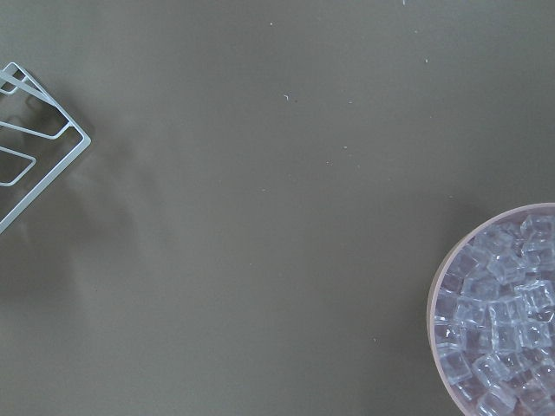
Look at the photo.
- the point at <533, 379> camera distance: 35cm
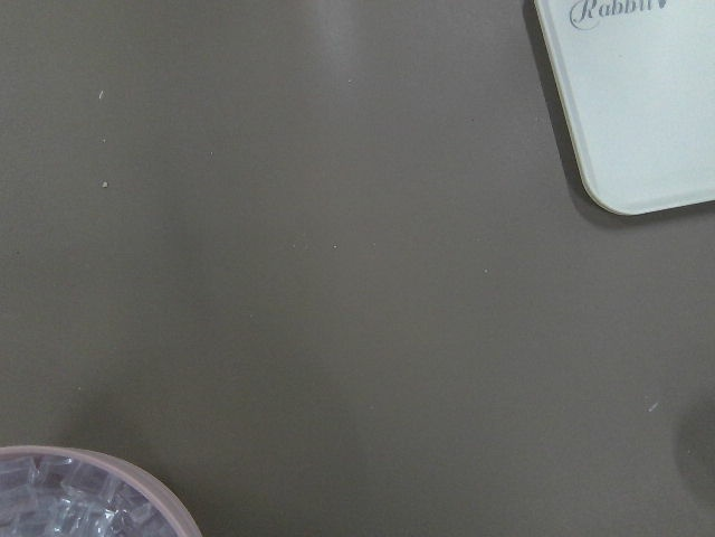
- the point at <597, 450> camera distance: 37cm
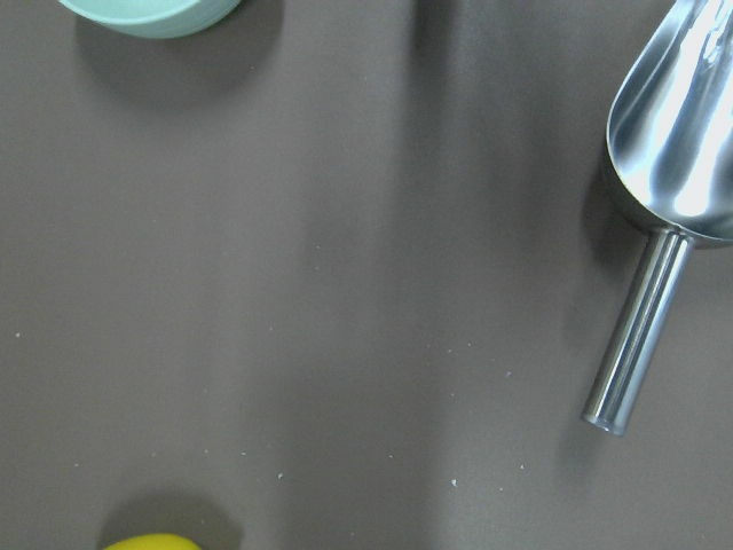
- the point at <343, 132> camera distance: 31cm
